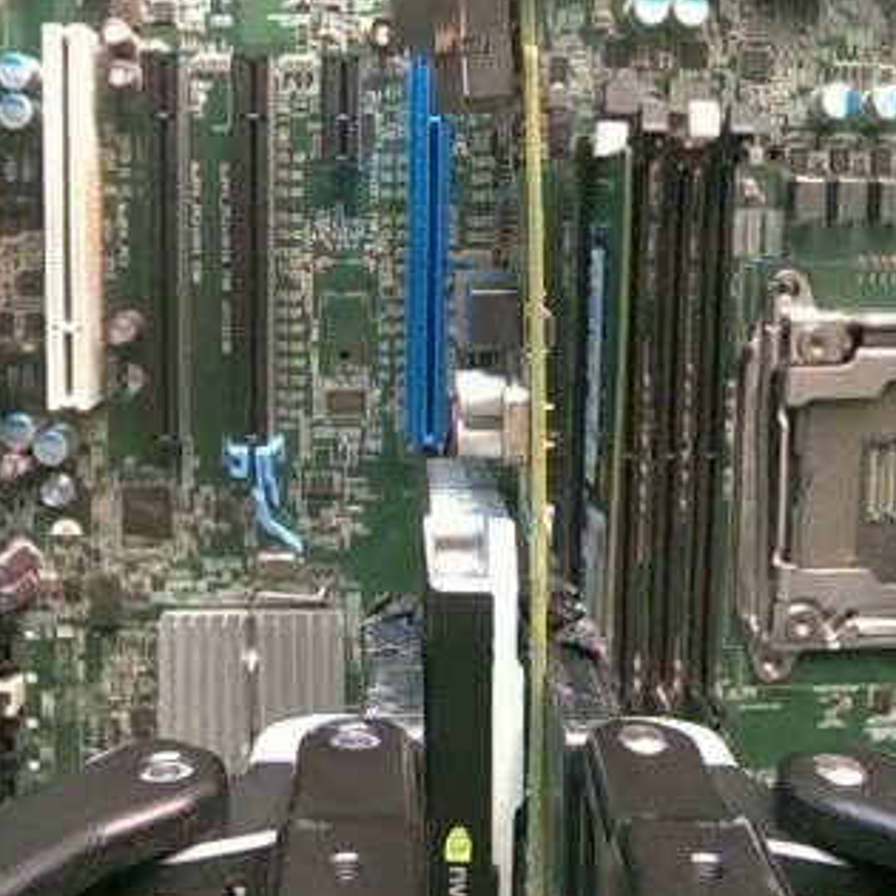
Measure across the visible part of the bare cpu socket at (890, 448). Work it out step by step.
Physical size ≈ 8.3 cm
Edge pixels: (887, 646), (893, 313)
Apparent size = √((893 − 887)² + (646 − 313)²) = 333 px
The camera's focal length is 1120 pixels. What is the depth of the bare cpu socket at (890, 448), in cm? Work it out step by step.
Distance = focal length × physical size ÷ apparent size = 1120 × 8.3 ÷ 333 = 27.9 cm
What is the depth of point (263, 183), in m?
0.263
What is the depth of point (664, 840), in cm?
9.1
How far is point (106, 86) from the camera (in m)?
0.257
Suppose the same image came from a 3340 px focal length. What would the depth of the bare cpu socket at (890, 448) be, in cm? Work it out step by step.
Distance = focal length × physical size ÷ apparent size = 3340 × 8.3 ÷ 333 = 83.2 cm
